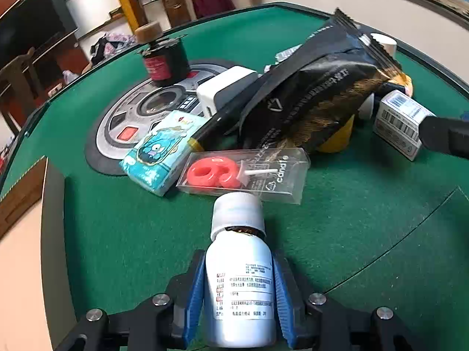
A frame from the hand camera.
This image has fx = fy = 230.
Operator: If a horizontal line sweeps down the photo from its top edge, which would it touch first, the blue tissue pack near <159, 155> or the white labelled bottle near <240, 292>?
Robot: The blue tissue pack.
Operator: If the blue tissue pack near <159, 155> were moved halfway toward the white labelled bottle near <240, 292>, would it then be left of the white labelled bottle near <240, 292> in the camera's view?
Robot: Yes.
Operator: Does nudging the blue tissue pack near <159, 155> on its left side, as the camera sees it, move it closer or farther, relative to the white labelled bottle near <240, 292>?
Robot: Closer.
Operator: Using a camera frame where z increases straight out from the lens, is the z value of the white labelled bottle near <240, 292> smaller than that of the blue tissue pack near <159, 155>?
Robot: Yes.
